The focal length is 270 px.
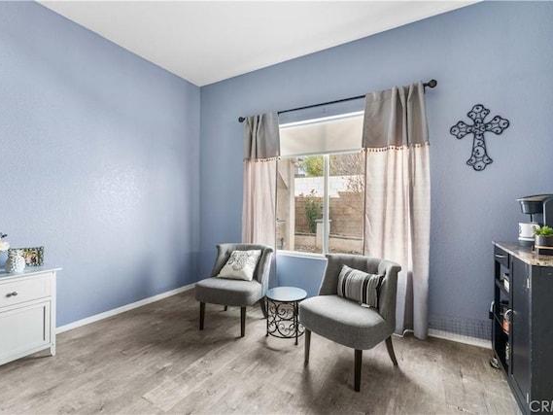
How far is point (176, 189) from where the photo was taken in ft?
12.6

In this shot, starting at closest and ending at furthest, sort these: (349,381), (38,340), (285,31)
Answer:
1. (349,381)
2. (38,340)
3. (285,31)

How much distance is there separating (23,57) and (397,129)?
3403 mm

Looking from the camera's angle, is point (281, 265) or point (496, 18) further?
point (281, 265)

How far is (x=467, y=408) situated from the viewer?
1.55 m

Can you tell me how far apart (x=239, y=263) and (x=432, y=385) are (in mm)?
1895

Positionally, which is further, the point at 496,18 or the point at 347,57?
the point at 347,57

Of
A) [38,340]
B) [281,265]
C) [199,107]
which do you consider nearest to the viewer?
[38,340]

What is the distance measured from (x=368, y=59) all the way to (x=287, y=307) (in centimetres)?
288

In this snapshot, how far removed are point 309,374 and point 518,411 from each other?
125cm

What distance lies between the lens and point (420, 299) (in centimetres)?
239

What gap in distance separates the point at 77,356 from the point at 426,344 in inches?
114

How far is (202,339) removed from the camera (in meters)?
2.48

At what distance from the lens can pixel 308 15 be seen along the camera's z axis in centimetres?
254

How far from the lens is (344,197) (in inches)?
122

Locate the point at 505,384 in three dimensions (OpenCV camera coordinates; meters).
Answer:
(1.55, 1.20, 1.75)

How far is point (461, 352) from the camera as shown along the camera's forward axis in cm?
216

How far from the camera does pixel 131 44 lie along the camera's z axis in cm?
312

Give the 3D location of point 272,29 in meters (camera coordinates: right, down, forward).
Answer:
(-0.03, -1.83, 2.77)

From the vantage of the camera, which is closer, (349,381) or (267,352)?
(349,381)

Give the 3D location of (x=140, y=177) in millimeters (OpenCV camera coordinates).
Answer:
(-1649, -367, 3374)

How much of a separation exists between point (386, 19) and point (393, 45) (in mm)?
239

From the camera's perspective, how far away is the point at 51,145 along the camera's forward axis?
2616 millimetres
